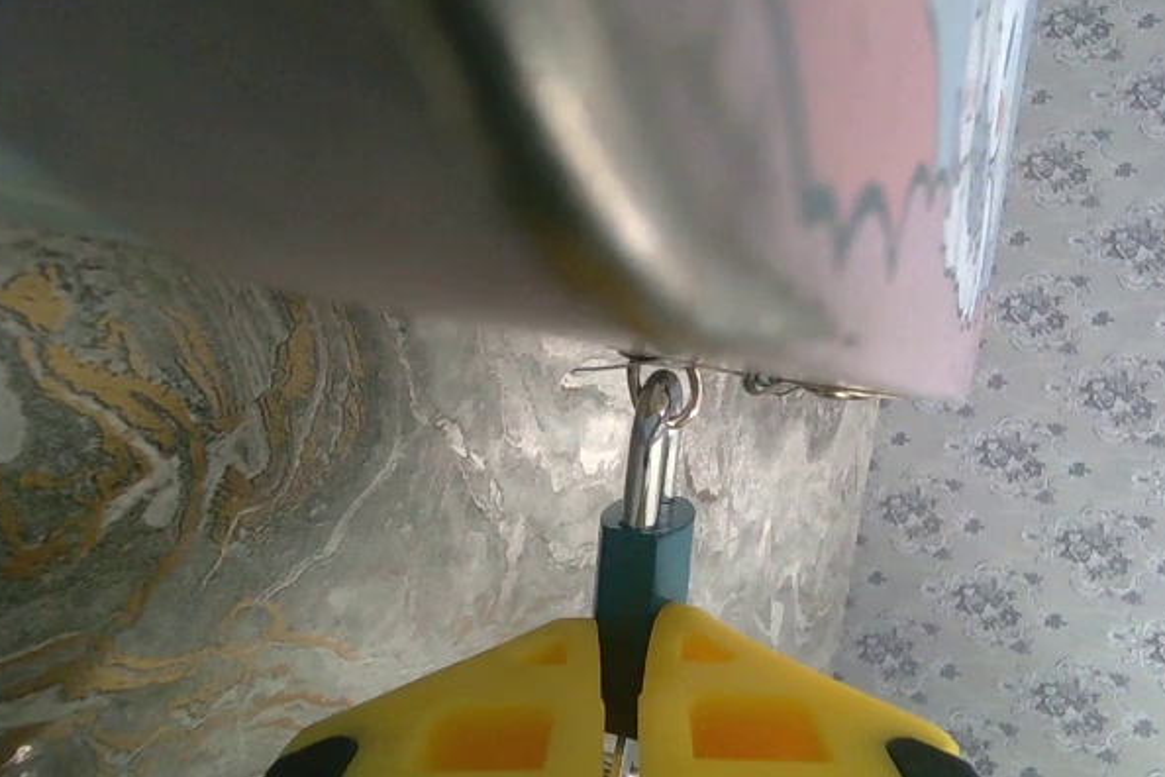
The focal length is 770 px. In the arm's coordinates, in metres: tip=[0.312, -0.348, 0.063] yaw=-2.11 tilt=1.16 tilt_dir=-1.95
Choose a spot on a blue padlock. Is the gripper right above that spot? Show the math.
Blue padlock: pixel (644, 569)
Going straight down, the gripper lands at: (330, 570)
Offset right in the picture ≈ 0.000 m
Offset up in the picture ≈ 0.014 m
Picture right, in the arm's axes = (cos(yaw), sin(yaw)) = (cos(-2.11), sin(-2.11)) = (-0.513, -0.858)
Picture up, in the arm's axes = (-sin(yaw), cos(yaw)) = (0.858, -0.513)
Move = offset right × picture right + offset up × picture up = 0.000 × (-0.513, -0.858) + 0.014 × (0.858, -0.513) = (0.012, -0.007) m
Target = tip + move = (0.312, -0.348) + (0.012, -0.007) = (0.324, -0.355) m
Distance to move = √(0.012² + (-0.007)²) = 0.014 m
Lined up (within 0.02 m)? 0.014 < 0.02, so yes
